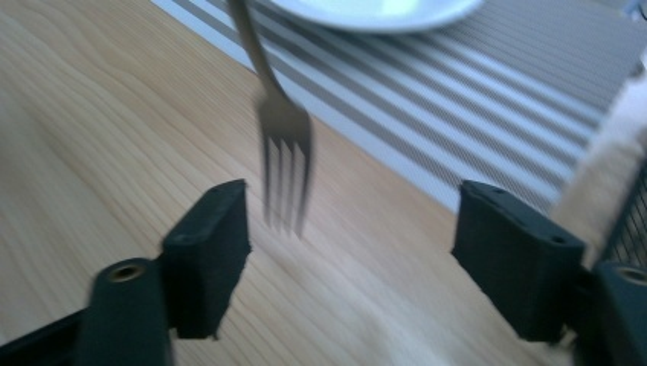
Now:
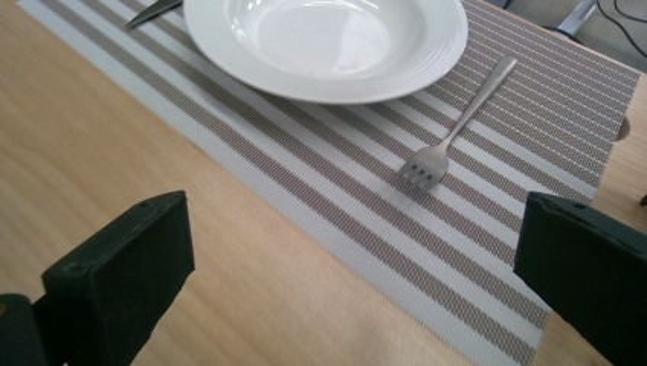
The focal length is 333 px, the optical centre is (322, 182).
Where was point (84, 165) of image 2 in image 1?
[164, 81]
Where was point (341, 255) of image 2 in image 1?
[370, 150]
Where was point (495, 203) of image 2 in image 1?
[509, 122]
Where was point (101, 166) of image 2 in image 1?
[177, 83]
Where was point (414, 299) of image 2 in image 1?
[432, 185]
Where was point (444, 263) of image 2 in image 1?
[461, 161]
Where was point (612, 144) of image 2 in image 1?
[625, 78]
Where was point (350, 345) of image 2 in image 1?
[376, 213]
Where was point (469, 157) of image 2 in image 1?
[487, 88]
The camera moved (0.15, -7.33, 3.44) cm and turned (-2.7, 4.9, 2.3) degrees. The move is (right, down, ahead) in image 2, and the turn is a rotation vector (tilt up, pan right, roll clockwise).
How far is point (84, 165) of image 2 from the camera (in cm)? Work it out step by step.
Same point in image 1: (164, 81)
Lens distortion: small
With the camera's turn undone = (164, 81) rotated by (2.7, -4.9, -2.3) degrees = (120, 66)
Shift in y = 66 − 165 = -99 px
Pixels from centre = 66 − 182 = -116 px
Depth = (focal length × move down − pixels from centre × move ahead) / shift = (333 × (-7.33) − (-116) × 3.44) / (-99) = (-2440.89 − (-399.04)) / (-99) = -2041.85 / (-99) = 20.6 cm
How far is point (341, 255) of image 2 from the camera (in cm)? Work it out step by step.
Same point in image 1: (370, 150)
Lens distortion: small
With the camera's turn undone = (370, 150) rotated by (2.7, -4.9, -2.3) degrees = (340, 133)
Shift in y = 133 − 255 = -122 px
Pixels from centre = 133 − 182 = -49 px
Depth = (focal length × move down − pixels from centre × move ahead) / shift = (333 × (-7.33) − (-49) × 3.44) / (-122) = (-2440.89 − (-168.56)) / (-122) = -2272.33 / (-122) = 18.6 cm
